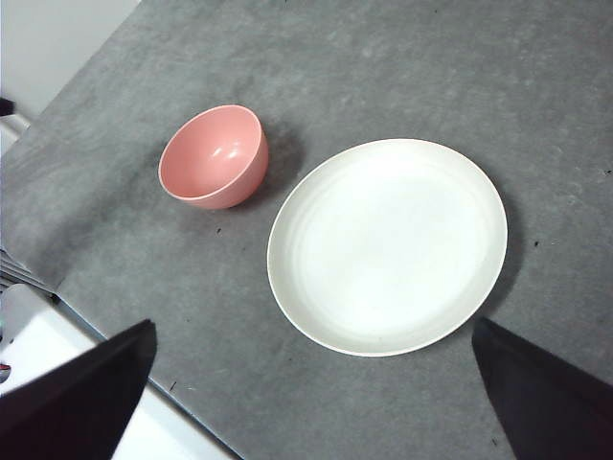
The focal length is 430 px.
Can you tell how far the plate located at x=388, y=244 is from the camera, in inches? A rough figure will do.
~15 in
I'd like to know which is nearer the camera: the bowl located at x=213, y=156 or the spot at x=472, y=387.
the spot at x=472, y=387
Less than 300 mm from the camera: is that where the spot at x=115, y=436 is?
yes
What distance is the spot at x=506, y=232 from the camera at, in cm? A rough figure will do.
~33 cm
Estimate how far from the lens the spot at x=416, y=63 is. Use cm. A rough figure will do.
~47 cm
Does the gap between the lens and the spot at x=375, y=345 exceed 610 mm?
no
